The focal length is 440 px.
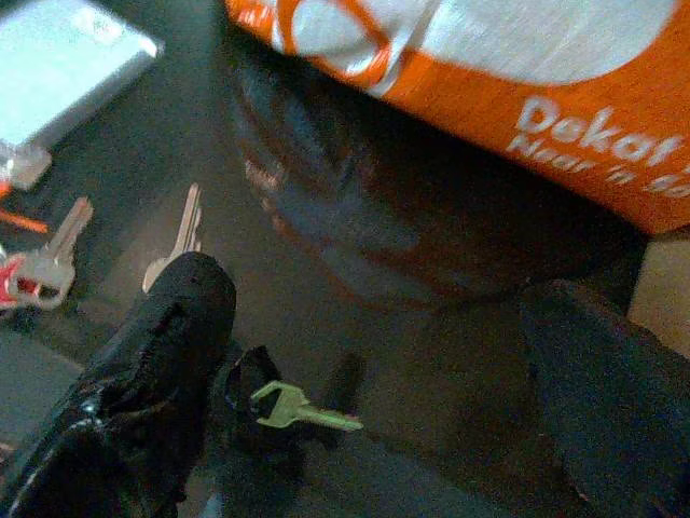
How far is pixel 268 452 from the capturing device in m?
0.166

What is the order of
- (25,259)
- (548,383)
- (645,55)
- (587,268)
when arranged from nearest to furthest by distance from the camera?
(548,383)
(645,55)
(25,259)
(587,268)

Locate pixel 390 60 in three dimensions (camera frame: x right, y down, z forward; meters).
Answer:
(0.018, -0.073, 0.163)

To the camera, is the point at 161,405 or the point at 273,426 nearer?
the point at 161,405

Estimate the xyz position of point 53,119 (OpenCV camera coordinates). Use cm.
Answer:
(-11.8, -5.6, 17.6)

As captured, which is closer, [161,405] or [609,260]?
[161,405]

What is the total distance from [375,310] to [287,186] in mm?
69

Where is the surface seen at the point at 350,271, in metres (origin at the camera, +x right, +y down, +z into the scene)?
(0.003, 0.007, 0.191)

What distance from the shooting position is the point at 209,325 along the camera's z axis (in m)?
0.078

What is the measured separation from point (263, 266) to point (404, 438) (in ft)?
0.299

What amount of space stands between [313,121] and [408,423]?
143 mm

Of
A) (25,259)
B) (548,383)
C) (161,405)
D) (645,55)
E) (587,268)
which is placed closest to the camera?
(161,405)

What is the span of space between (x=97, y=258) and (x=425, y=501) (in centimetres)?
16.1

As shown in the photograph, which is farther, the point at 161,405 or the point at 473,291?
the point at 473,291

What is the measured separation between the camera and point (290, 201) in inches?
7.73

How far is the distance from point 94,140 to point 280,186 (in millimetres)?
81

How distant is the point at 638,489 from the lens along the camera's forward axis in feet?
0.203

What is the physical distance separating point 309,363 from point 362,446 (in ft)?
0.126

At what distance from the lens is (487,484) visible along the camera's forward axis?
0.577 ft

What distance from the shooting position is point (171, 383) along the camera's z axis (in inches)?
2.56

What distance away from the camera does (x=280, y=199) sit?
19.6 cm

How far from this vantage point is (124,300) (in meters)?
0.169

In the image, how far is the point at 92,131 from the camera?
7.30 inches
